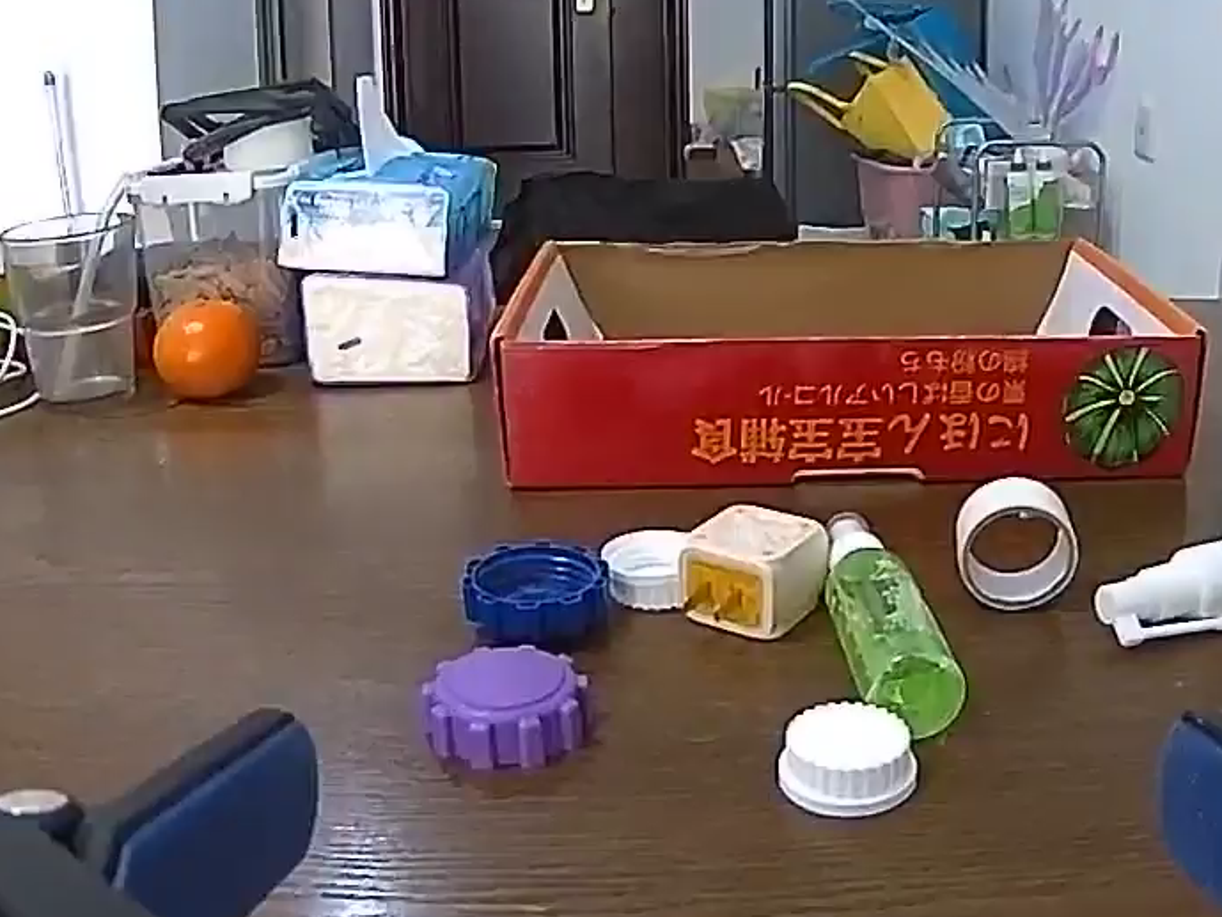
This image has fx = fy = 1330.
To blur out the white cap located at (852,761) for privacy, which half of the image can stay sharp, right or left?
left
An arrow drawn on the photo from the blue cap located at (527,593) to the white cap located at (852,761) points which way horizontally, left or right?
right
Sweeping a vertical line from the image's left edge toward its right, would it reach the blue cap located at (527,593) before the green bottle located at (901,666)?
yes
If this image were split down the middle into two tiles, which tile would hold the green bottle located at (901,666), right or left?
right
